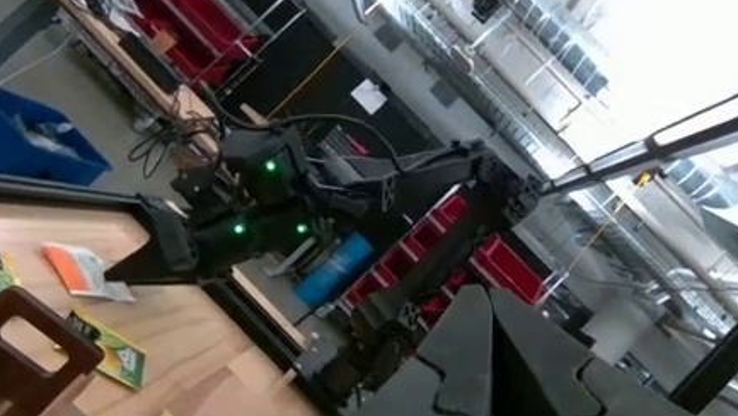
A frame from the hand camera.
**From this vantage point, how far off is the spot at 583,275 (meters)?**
4.150 meters or so.

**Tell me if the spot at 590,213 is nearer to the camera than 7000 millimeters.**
yes

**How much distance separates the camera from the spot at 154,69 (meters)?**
Maybe 2.228 meters.

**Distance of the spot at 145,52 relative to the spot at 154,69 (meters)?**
Best guess: 0.090 meters.

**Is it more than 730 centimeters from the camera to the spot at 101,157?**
no

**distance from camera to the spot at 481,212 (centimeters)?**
Maybe 72.8 centimeters.

